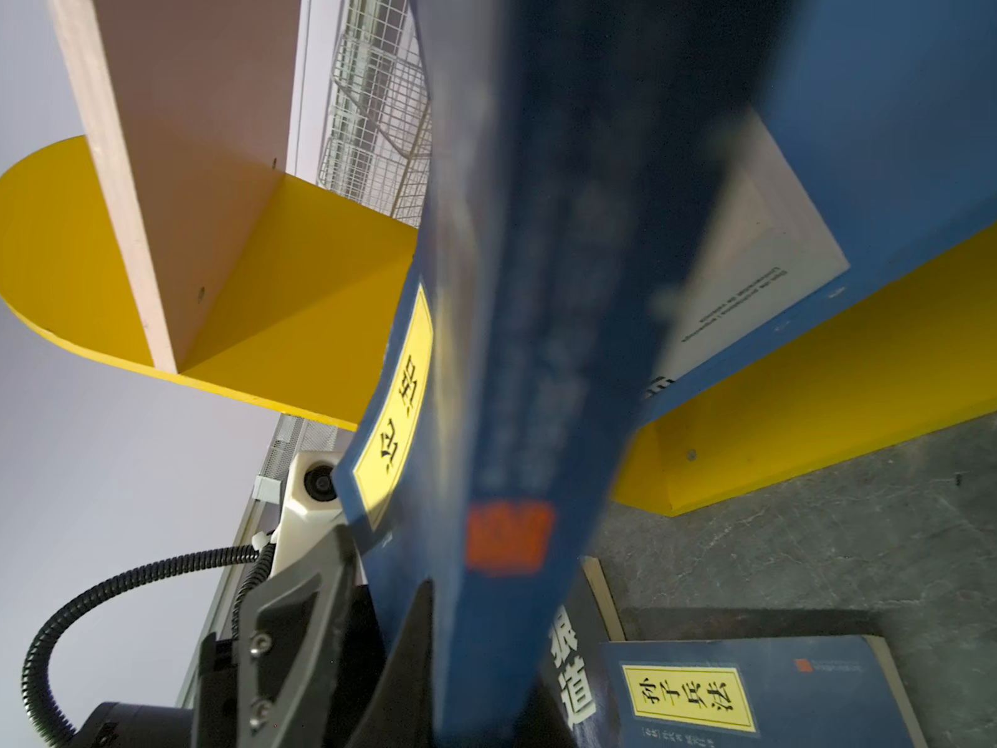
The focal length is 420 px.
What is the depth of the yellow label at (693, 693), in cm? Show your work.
Physical size: about 8.6 cm
Edges: (627, 684), (747, 701)
Size in the image = sqrt((747 - 627)^2 + (701 - 684)^2) = 121 px
Distance from the camera = focal length * physical size / size in the image = 420 * 8.6 / 121 = 29.9 cm
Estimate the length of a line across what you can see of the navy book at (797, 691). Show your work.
Physical size: about 18.1 cm
Edges: (614, 691), (904, 691)
Size in the image = 904 - 614 = 290 px
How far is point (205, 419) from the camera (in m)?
0.809
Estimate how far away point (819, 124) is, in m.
0.186
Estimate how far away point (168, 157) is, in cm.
16.8
